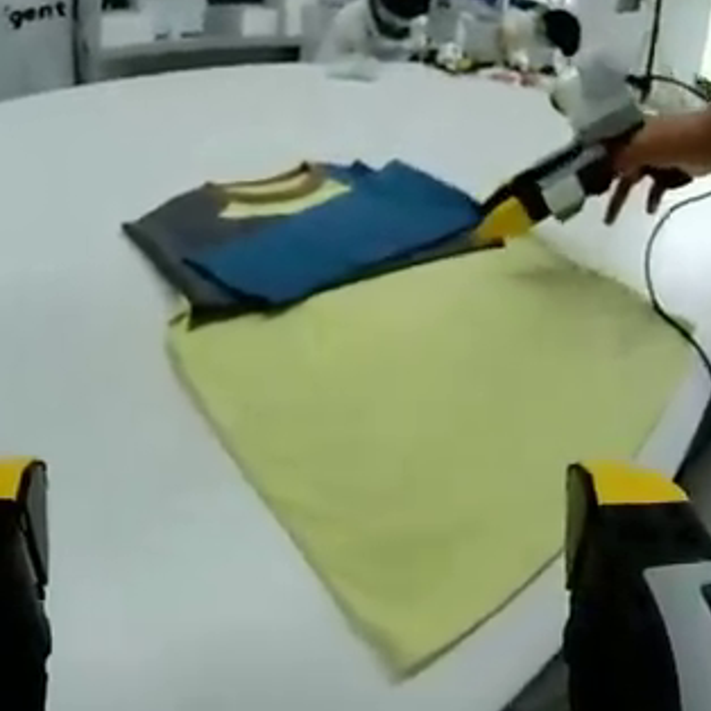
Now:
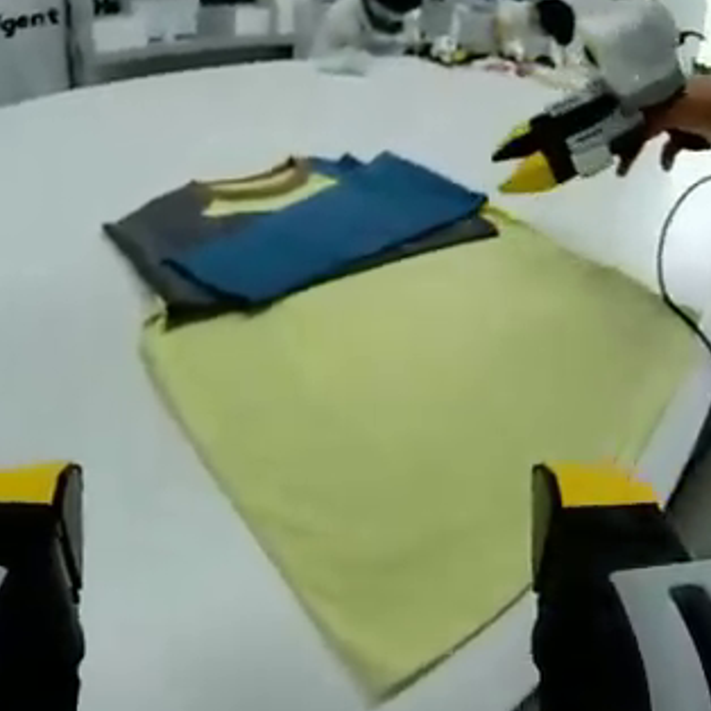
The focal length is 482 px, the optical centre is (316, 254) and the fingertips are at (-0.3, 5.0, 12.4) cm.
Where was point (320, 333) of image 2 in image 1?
[338, 335]
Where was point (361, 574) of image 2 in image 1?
[383, 560]
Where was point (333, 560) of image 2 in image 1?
[356, 547]
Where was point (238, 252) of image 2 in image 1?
[257, 254]
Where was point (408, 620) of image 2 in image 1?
[430, 602]
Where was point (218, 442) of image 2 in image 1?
[243, 437]
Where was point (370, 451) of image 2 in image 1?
[389, 447]
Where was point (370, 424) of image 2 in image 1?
[388, 422]
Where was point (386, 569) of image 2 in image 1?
[407, 555]
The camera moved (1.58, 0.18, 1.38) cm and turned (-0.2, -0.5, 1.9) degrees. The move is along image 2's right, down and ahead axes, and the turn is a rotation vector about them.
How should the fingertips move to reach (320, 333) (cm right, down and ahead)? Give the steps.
Same point in image 1: (338, 335)
Lens distortion: small
Without the rotation = (338, 335) rotated by (0.2, 0.5, -1.9) degrees = (345, 332)
Parallax in x = 345 - 320 = 25 px
Pixels from centre = 345 - 316 = 29 px
Depth = (focal length × move right - pixels from centre × move ahead) / parallax = (482 × 1.58 - 29 × 1.38) / 25 = (761.56 - 40.02) / 25 = 721.54 / 25 = 28.9 cm
Right of the camera = (x - centre x) × depth / focal length = (320 - 316) × 28.9 / 482 = 0.2 cm
Down from the camera = (y - centre y) × depth / focal length = (333 - 254) × 28.9 / 482 = 4.7 cm
From the fingertips = (right, down, depth) - fingertips = (0.2, 4.7, 28.9) - (-0.3, 5.0, 12.4) = (0.5, -0.3, 16.5) cm
Would closing now pinch that exact spot? no
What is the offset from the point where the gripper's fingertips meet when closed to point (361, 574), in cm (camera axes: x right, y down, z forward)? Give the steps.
Same point in image 1: (383, 560)
Lens distortion: too large to triangulate
Depth ≈ 16.3 cm
Right of the camera ≈ 1.8 cm
Down from the camera ≈ 12.9 cm
From the fingertips = (right, down, depth) - fingertips = (1.8, 12.9, 16.3) - (-0.3, 5.0, 12.4) = (2.1, 7.9, 3.9) cm
Would closing now pinch that exact spot? no
